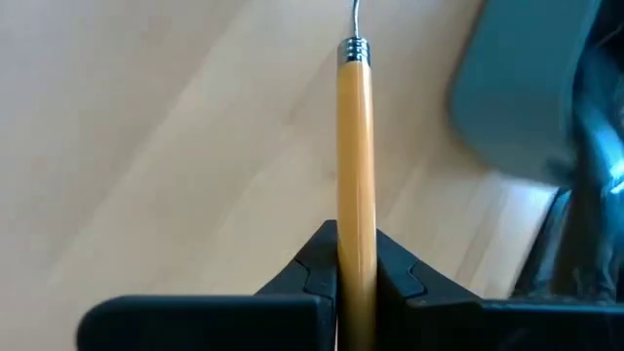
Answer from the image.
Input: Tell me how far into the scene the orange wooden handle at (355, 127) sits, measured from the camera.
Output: around 81mm
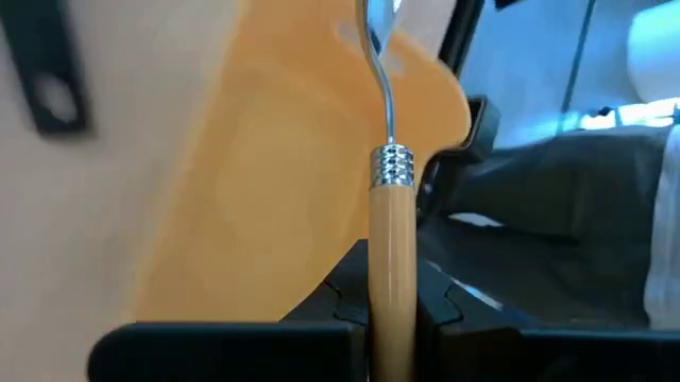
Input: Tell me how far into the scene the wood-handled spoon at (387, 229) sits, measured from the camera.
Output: around 70mm
